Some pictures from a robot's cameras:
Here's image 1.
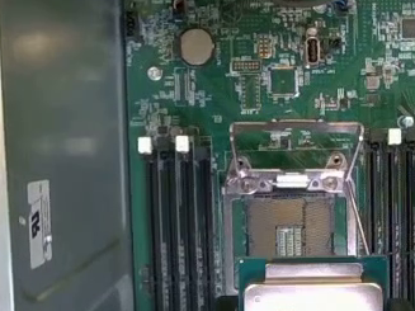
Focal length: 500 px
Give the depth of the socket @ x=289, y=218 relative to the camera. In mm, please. 281 millimeters
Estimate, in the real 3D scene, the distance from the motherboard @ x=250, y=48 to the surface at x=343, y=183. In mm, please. 93 millimeters
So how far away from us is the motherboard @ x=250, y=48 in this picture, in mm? 285 millimeters
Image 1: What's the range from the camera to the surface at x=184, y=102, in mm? 292 millimeters
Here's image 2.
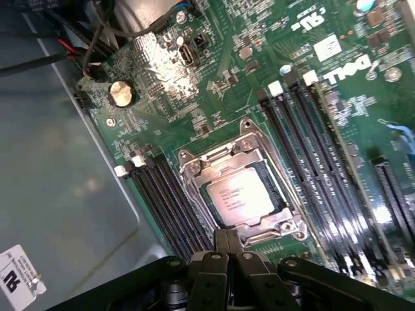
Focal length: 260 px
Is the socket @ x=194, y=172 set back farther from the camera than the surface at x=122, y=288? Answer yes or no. Yes
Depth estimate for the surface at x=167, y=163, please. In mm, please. 213 millimeters
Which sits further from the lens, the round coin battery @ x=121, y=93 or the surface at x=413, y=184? The round coin battery @ x=121, y=93
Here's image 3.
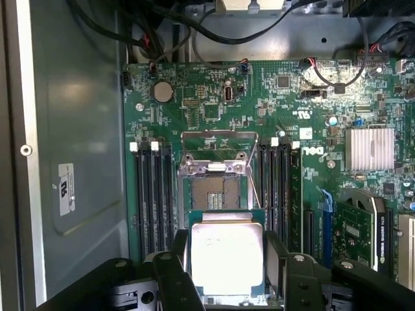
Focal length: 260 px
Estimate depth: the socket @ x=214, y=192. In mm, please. 258 millimeters
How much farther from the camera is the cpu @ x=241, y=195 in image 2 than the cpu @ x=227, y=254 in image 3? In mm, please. 62 millimeters
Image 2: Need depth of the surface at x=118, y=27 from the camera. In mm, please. 211 millimeters
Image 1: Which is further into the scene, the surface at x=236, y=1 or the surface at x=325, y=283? The surface at x=236, y=1
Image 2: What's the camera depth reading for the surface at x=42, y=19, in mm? 214 millimeters
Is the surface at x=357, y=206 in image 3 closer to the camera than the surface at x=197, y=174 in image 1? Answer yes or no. Yes
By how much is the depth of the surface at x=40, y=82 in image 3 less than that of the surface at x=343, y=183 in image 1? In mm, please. 146 millimeters
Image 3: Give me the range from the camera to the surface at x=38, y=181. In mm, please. 111 millimeters
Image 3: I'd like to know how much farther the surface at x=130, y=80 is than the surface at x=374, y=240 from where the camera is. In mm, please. 62 millimeters
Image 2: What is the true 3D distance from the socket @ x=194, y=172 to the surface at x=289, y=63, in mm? 104 millimeters
